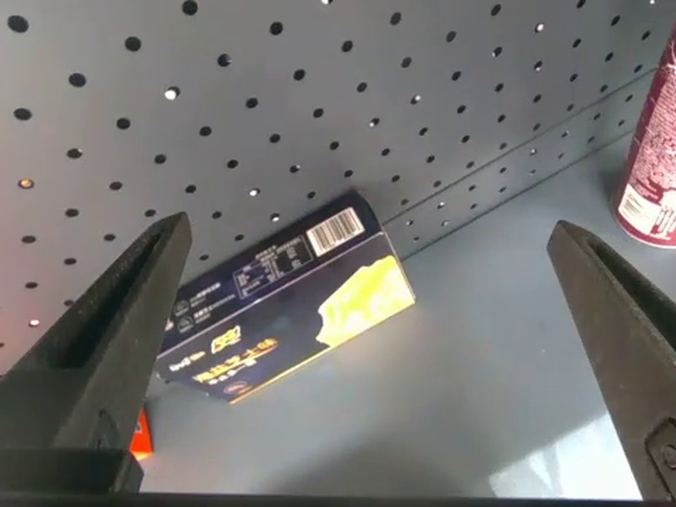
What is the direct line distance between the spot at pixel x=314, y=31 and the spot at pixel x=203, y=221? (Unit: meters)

approximately 0.119 m

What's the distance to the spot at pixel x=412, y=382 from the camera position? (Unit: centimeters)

approximately 32.6 cm

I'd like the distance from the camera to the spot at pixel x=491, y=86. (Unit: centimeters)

approximately 27.4 cm

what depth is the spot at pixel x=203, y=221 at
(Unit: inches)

approximately 10.4 in

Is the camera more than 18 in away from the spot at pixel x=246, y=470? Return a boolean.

false

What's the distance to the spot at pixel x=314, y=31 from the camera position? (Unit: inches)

approximately 8.1 in

